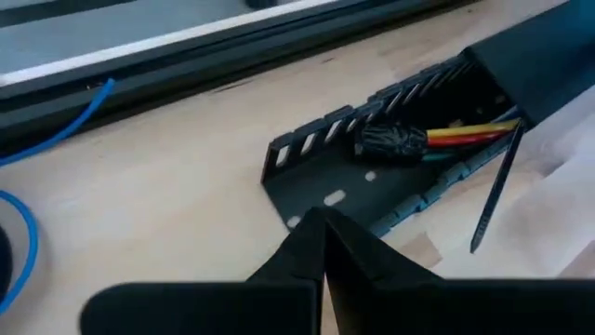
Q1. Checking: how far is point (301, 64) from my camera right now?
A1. 7.0 in

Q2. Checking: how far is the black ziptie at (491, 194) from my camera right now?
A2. 7.0 in

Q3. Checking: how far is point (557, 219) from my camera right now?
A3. 7.1 in

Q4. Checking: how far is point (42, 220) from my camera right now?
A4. 4.8 in

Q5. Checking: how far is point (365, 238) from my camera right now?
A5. 3.1 in

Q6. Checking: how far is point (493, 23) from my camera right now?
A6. 9.3 in

